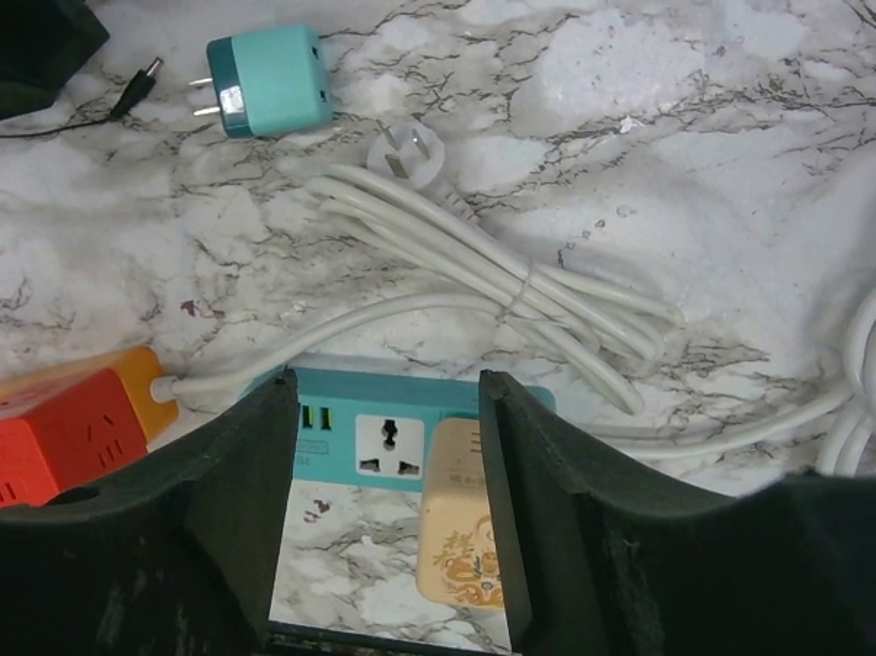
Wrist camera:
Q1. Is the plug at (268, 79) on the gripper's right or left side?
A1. Left.

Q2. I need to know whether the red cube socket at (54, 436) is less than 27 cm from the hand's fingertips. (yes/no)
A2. Yes.

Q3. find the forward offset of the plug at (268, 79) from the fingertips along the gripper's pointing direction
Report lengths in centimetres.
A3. Approximately 14.8 cm.

